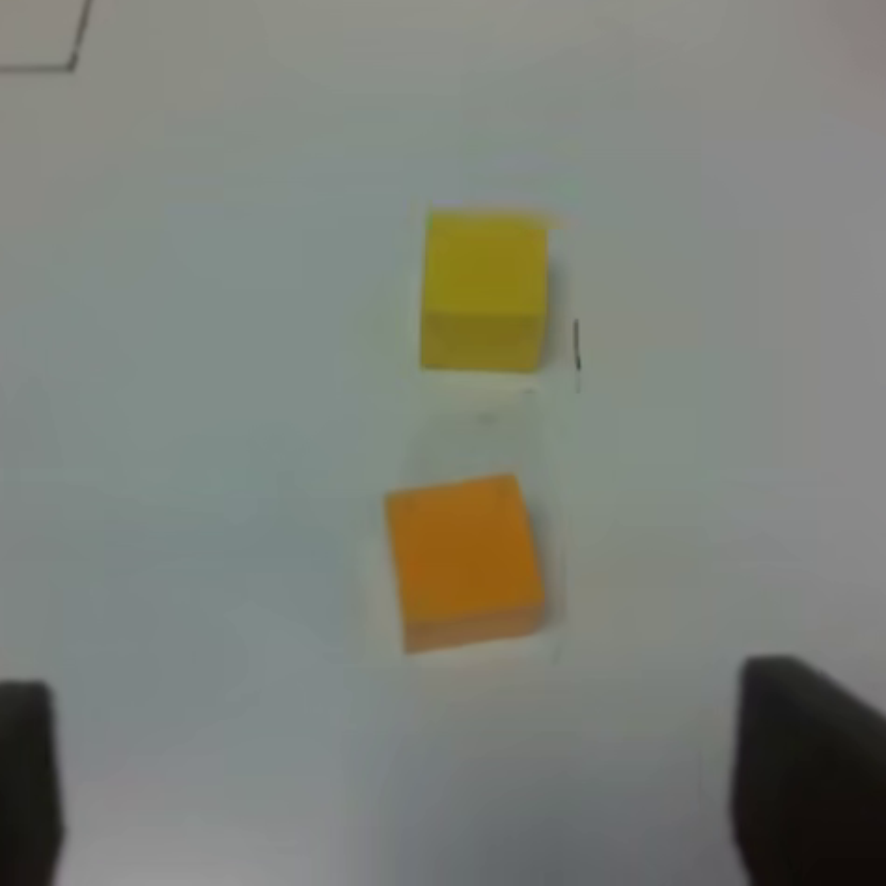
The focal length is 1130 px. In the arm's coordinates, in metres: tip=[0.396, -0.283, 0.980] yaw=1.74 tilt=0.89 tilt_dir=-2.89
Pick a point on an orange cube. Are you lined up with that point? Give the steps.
Orange cube: pixel (465, 560)
Where the gripper would land if lowered vertically: below the picture
Gap right in the picture ≈ 0.021 m
Gap up in the picture ≈ 0.091 m
Picture right, in the arm's axes = (cos(yaw), sin(yaw)) = (cos(1.74), sin(1.74)) = (-0.168, 0.986)
Picture up, in the arm's axes = (-sin(yaw), cos(yaw)) = (-0.986, -0.168)
Move = gap right × picture right + gap up × picture up = 0.021 × (-0.168, 0.986) + 0.091 × (-0.986, -0.168) = (-0.093, 0.005) m
Target = tip + move = (0.396, -0.283) + (-0.093, 0.005) = (0.303, -0.278) m
Distance to move = √((-0.093)² + 0.005²) = 0.093 m
Lined up (within 0.02 m)? 0.093 ≥ 0.02, so no
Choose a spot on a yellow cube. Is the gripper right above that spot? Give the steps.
Yellow cube: pixel (487, 291)
Where the gripper would land if lowered vertically: below the picture
Gap right in the picture ≈ 0.034 m
Gap up in the picture ≈ 0.182 m
Picture right, in the arm's axes = (cos(yaw), sin(yaw)) = (cos(1.74), sin(1.74)) = (-0.168, 0.986)
Picture up, in the arm's axes = (-sin(yaw), cos(yaw)) = (-0.986, -0.168)
Move = gap right × picture right + gap up × picture up = 0.034 × (-0.168, 0.986) + 0.182 × (-0.986, -0.168) = (-0.185, 0.003) m
Target = tip + move = (0.396, -0.283) + (-0.185, 0.003) = (0.211, -0.280) m
Distance to move = √((-0.185)² + 0.003²) = 0.185 m
Lined up (within 0.02 m)? 0.185 ≥ 0.02, so no
